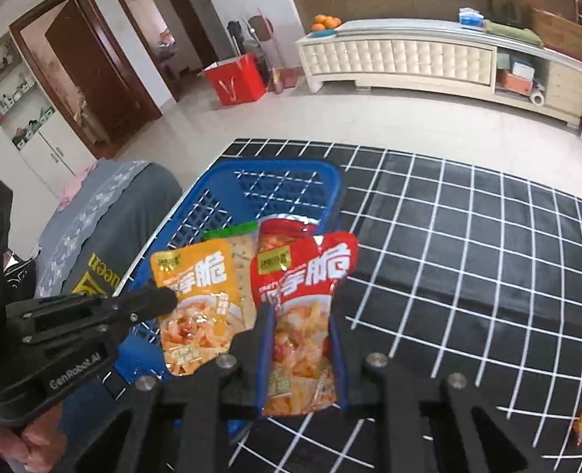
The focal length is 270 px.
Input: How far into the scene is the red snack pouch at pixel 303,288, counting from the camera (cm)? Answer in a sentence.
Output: The red snack pouch at pixel 303,288 lies at roughly 12.1 centimetres from the camera.
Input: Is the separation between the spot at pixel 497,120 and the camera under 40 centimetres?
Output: nope
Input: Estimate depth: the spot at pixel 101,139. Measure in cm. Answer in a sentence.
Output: The camera sees the spot at pixel 101,139 at a depth of 261.0 centimetres.
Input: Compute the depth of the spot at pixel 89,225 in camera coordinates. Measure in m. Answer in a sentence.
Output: The range from the camera to the spot at pixel 89,225 is 0.649 metres.
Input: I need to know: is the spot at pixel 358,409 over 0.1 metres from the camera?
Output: nope
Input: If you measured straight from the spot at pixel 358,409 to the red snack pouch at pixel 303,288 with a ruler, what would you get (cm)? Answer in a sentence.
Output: Measured in 3D, the distance from the spot at pixel 358,409 to the red snack pouch at pixel 303,288 is 6.5 centimetres.
